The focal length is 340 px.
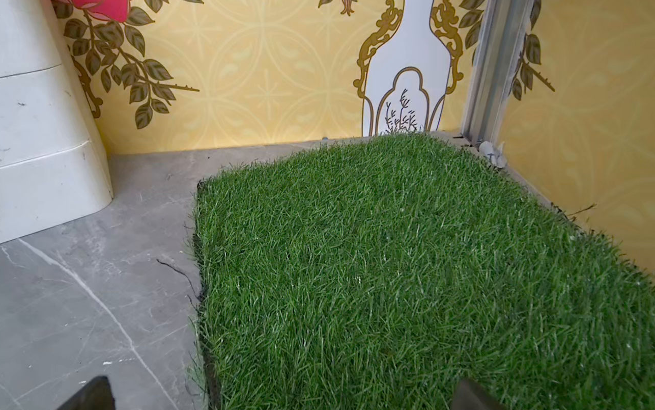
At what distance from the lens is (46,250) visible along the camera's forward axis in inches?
12.73

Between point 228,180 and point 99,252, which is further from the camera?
point 228,180

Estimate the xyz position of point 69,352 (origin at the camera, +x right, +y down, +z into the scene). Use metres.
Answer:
(-0.198, 0.106, 0.238)

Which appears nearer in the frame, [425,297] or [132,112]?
[425,297]

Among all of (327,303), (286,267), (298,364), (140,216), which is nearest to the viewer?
(298,364)

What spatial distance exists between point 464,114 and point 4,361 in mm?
639

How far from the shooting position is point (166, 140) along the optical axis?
50.8cm

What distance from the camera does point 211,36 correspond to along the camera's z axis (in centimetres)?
45.2

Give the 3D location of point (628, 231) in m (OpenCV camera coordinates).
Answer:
(0.286, 0.023, 0.382)

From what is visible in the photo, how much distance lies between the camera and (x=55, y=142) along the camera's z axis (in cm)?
32.6

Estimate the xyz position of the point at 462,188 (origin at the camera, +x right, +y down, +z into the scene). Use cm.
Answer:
(15.0, -1.8, 42.3)

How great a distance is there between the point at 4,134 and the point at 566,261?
534 mm

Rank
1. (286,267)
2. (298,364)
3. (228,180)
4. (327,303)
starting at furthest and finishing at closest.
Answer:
(228,180) > (286,267) > (327,303) > (298,364)

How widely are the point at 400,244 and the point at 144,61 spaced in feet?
1.337

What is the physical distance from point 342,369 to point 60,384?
20.0cm

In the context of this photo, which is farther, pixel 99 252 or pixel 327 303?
pixel 99 252

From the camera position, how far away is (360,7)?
0.477m

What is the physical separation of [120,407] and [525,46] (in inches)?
22.13

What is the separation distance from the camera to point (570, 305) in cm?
28.1

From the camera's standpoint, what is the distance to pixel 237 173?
0.446m

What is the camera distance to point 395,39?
51.0 cm

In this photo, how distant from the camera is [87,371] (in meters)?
0.229

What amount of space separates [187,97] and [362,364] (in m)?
0.422
